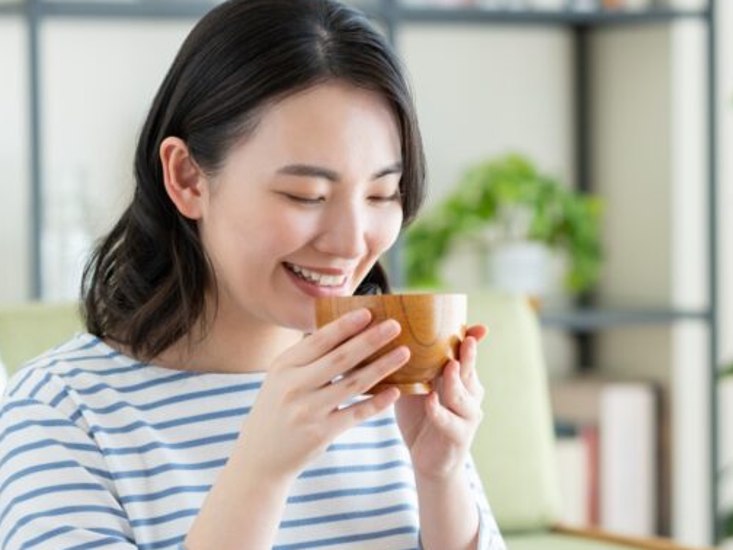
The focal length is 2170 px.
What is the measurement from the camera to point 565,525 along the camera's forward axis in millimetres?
3186

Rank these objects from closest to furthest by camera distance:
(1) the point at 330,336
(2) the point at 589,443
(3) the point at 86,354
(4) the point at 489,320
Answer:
(1) the point at 330,336 < (3) the point at 86,354 < (4) the point at 489,320 < (2) the point at 589,443

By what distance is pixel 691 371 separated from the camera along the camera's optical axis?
13.1 feet

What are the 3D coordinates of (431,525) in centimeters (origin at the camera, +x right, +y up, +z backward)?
(5, -19, -165)

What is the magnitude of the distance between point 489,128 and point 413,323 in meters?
2.63

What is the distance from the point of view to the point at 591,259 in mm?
3873

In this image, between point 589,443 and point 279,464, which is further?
point 589,443

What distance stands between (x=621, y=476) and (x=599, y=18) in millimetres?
824

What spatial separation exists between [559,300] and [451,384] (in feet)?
8.46

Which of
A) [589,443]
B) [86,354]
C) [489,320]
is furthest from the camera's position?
[589,443]

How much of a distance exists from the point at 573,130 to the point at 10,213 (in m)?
1.13

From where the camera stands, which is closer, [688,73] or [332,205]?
[332,205]

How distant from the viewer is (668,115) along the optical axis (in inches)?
157

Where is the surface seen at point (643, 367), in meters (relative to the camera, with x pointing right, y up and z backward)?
(0.52, -0.17, -4.06)

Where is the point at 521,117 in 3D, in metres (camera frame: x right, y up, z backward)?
(0.29, 0.30, -4.11)

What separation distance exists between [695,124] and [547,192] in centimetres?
39

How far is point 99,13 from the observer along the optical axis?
11.4 ft

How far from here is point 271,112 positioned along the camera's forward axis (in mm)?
1656

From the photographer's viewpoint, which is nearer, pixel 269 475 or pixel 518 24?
pixel 269 475

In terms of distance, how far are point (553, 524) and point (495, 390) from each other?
23 centimetres

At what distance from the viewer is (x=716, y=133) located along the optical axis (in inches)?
149

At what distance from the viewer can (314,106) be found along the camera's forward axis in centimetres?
165

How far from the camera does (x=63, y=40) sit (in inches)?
146
